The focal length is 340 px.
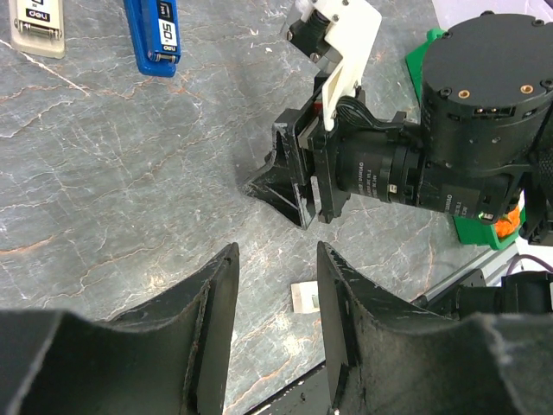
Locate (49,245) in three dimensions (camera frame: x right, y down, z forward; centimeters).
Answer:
(-16.1, 2.5, 23.2)

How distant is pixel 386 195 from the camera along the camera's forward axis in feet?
0.756

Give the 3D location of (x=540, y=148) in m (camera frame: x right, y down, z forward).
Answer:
(0.129, -0.030, 0.167)

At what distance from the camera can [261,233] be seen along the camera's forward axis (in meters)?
0.339

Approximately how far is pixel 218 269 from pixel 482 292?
0.501 metres

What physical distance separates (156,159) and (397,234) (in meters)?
0.338

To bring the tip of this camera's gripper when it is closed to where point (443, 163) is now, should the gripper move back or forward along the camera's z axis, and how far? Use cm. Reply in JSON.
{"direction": "forward", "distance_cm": 3.4}

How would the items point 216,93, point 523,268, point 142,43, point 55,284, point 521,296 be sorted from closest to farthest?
point 55,284
point 142,43
point 216,93
point 521,296
point 523,268

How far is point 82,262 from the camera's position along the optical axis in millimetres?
242

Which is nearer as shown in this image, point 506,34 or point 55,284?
point 506,34

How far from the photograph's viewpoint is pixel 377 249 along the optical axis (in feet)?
1.452

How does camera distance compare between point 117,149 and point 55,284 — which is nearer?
point 55,284

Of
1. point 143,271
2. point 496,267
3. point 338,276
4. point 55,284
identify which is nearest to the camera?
point 338,276

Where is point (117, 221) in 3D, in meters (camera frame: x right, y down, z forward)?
(-0.127, 0.010, 0.262)

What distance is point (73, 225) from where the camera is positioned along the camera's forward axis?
243 mm

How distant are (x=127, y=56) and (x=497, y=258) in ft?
2.297

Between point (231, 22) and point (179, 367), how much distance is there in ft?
1.270

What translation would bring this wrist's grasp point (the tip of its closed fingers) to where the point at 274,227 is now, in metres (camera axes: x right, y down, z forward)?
(-0.005, 0.000, 0.200)

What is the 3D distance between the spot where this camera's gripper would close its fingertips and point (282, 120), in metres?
0.102

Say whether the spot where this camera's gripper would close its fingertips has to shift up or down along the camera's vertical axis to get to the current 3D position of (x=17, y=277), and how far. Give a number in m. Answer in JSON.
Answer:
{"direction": "down", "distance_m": 0.026}

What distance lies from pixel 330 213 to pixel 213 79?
7.45 inches

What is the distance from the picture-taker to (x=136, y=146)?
281mm

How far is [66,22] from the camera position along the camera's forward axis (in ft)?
0.876

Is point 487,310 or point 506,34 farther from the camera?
point 487,310

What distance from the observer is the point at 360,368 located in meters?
0.068

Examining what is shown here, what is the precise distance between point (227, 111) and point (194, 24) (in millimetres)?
94

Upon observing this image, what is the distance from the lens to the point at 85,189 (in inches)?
9.92
